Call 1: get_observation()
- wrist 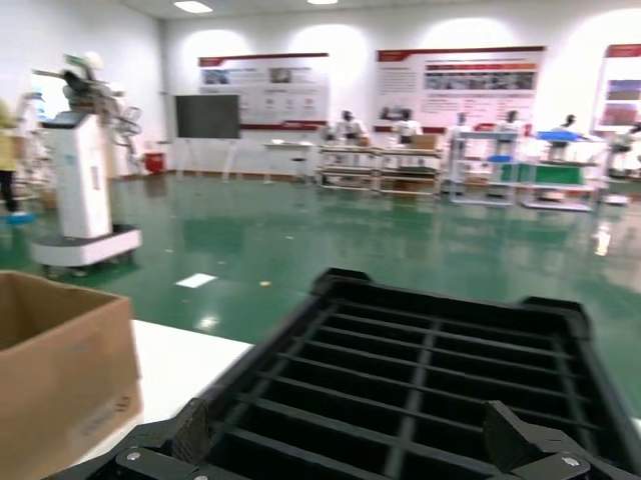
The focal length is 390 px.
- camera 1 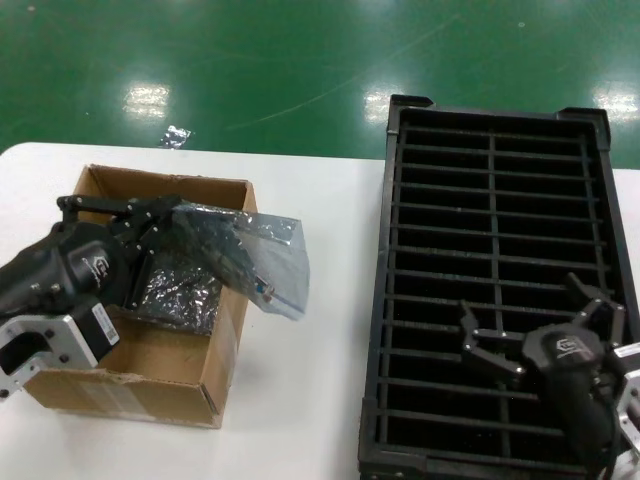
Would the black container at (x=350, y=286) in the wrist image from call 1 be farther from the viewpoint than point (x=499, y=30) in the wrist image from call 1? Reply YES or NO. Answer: NO
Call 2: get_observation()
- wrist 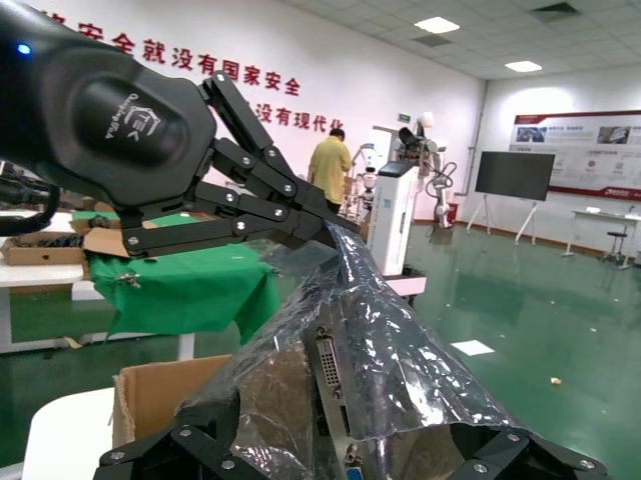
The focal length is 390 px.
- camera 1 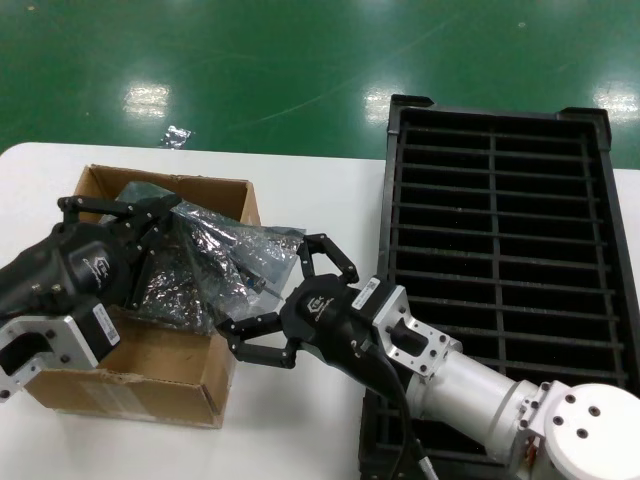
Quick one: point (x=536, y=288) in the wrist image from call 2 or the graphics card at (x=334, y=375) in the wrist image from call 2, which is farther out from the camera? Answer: Point (x=536, y=288) in the wrist image from call 2
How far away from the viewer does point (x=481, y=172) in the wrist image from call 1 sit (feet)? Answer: 19.9ft
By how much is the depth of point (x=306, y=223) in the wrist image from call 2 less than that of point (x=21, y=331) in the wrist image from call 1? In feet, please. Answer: 1.2ft
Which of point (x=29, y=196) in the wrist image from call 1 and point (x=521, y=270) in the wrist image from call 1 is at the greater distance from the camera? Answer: Point (x=29, y=196) in the wrist image from call 1
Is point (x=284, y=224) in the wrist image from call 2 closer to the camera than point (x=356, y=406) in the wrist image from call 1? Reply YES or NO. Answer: YES
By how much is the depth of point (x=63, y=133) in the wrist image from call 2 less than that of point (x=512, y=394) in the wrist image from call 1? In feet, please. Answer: 0.7ft
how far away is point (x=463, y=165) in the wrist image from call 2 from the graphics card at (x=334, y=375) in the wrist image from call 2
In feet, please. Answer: 27.3ft
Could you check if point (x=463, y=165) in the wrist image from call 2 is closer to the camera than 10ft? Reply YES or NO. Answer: NO
